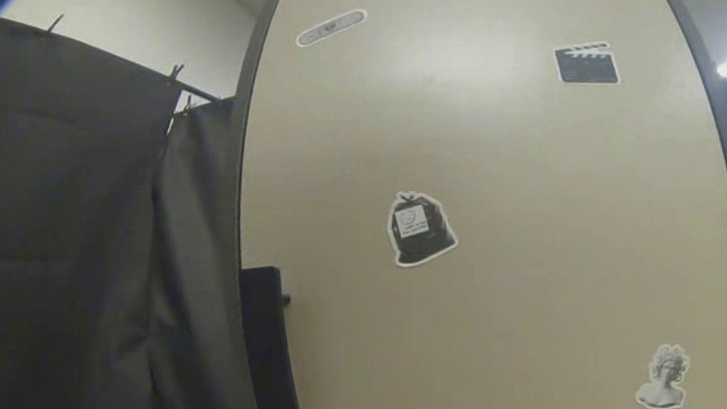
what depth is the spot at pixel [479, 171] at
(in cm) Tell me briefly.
Somewhere near 26.0 centimetres.
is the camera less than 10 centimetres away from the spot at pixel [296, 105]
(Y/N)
N
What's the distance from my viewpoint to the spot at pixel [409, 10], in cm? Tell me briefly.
Looks like 31.8 centimetres.
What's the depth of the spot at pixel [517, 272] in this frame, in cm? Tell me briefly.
23.5 centimetres from the camera.
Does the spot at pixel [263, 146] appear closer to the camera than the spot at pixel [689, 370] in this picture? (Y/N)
N
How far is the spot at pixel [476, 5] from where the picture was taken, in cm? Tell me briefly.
Roughly 30.1 centimetres.
